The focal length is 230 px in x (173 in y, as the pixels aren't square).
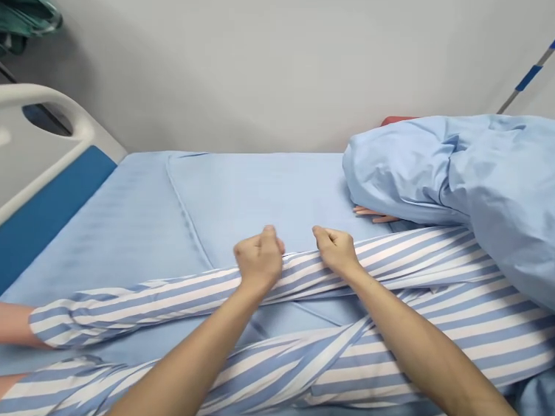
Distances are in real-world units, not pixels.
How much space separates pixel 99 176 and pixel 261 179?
1.396 ft

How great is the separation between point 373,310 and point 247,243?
206mm

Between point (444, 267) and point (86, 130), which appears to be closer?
point (444, 267)

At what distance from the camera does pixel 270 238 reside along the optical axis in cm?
30.5

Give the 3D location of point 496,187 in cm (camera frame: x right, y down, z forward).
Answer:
(29.3, -4.0, 25.5)

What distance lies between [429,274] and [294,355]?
268mm

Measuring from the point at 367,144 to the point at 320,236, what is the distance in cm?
32.9

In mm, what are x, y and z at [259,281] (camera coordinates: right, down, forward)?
(-20, 117, 281)

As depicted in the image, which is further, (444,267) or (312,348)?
(444,267)

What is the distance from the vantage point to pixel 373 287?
0.930 ft

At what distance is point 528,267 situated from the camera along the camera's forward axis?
214mm

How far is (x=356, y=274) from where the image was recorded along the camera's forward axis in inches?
12.09

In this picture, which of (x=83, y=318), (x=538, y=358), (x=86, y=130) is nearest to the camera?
(x=538, y=358)

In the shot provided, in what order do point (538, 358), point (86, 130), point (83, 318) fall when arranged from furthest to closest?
1. point (86, 130)
2. point (83, 318)
3. point (538, 358)

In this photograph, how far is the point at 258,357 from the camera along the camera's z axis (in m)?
0.292

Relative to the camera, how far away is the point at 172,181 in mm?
748

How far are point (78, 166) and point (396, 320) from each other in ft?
2.725

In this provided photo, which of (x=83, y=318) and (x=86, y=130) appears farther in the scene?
(x=86, y=130)

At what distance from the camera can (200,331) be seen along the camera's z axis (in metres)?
0.245

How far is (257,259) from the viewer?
29.5 centimetres

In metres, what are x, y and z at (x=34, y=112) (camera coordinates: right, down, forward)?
(-0.882, -0.459, 1.195)

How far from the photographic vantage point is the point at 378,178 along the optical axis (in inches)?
18.27

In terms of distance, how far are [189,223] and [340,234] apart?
1.308 feet
